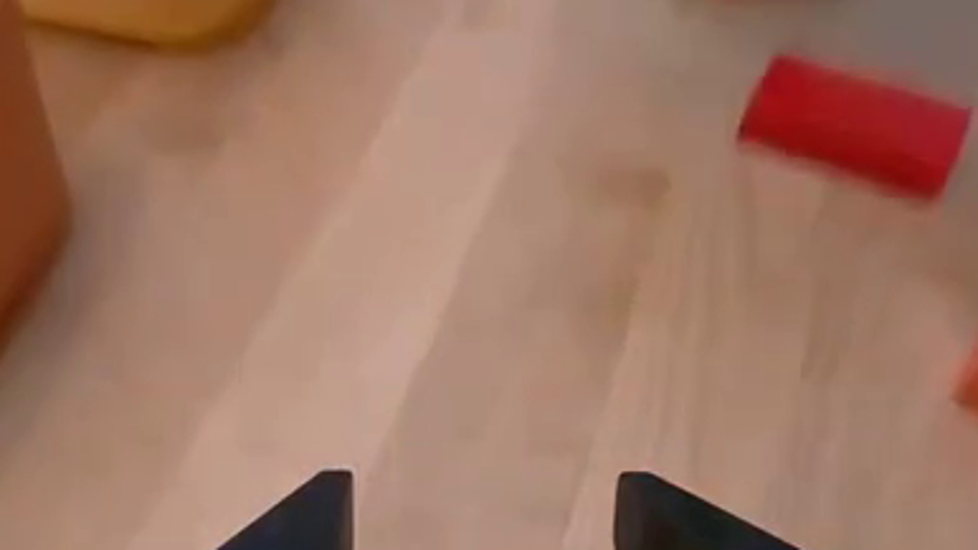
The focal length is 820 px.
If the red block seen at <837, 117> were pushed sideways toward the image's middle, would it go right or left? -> left
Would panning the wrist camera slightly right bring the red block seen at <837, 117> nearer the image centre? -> yes
